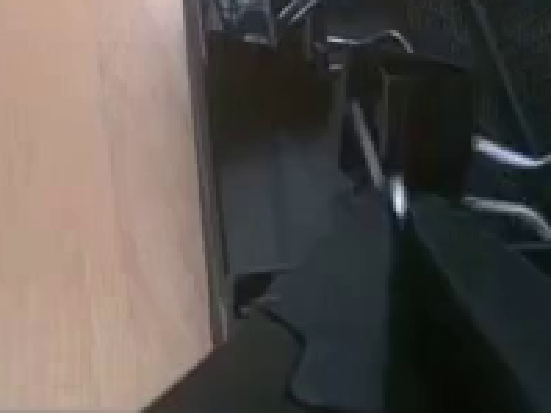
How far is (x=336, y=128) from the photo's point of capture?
0.192 metres

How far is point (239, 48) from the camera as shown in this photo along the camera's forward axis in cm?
19.4

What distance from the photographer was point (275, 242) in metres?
0.176

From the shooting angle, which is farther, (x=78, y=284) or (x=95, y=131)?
(x=95, y=131)

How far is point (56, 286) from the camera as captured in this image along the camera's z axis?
172 millimetres

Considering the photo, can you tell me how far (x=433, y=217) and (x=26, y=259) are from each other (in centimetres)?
10.1

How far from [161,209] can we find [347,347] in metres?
0.118

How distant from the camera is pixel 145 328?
6.60 inches

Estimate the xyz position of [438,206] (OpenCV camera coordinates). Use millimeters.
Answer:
(19, 0, 102)

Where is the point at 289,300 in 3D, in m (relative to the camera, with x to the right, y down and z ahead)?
(0.001, 0.008, 0.077)

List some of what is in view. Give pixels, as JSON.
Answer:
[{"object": "small black binder clip", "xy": [383, 95]}]

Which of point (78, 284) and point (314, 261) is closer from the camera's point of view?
point (314, 261)

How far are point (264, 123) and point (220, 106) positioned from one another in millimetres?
10

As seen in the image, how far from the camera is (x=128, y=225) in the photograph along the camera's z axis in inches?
7.10

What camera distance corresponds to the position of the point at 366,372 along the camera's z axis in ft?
0.214

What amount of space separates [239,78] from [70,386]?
2.89 inches

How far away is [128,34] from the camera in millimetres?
211
